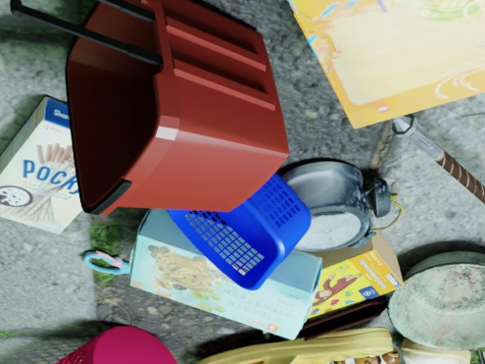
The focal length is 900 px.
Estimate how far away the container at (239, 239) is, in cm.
77.5
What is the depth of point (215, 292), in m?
0.83
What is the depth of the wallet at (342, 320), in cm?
101.1
